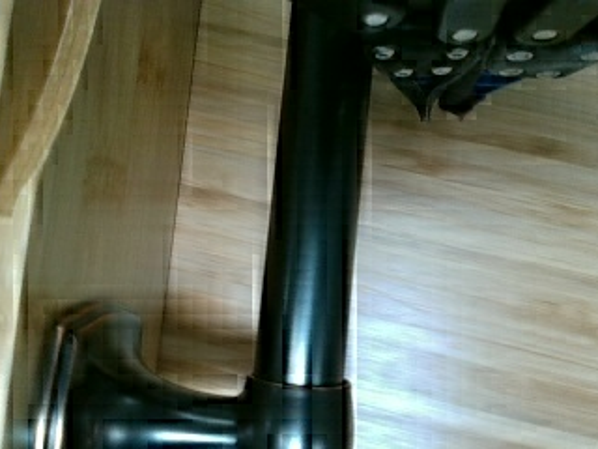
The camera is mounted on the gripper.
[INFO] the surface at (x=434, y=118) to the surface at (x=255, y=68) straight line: 6.6 cm
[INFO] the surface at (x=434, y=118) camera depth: 19.9 cm
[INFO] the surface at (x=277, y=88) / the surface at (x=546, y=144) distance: 9.5 cm
